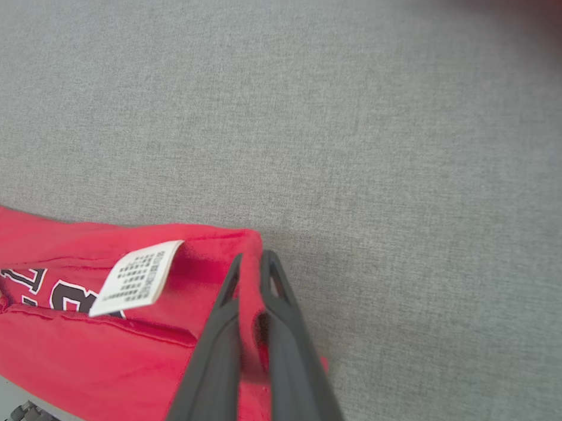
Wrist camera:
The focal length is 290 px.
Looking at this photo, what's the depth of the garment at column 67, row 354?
Approximately 181 millimetres
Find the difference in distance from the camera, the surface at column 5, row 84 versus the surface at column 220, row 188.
Approximately 96 millimetres
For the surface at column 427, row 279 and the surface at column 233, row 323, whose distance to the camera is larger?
The surface at column 427, row 279
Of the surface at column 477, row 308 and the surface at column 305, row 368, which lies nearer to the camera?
The surface at column 305, row 368
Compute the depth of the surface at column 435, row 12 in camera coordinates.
Approximately 159 millimetres
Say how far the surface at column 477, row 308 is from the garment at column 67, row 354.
Approximately 237 millimetres
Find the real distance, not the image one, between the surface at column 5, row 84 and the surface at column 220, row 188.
Approximately 293 millimetres
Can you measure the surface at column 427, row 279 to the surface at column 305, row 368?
Approximately 101 millimetres
